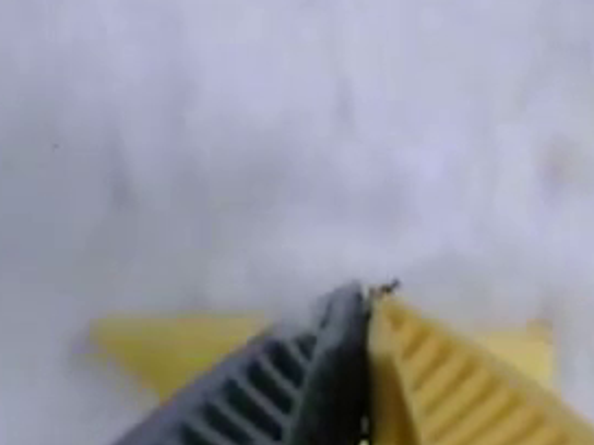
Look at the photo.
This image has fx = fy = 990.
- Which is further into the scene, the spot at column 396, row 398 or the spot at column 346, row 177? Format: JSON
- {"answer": "spot at column 346, row 177"}
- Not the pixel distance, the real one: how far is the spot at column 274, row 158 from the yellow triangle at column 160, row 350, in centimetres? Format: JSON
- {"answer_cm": 3.3}
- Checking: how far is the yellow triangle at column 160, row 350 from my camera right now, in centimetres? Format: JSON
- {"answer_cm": 15.3}
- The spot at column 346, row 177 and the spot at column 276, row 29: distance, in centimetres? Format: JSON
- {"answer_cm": 2.5}
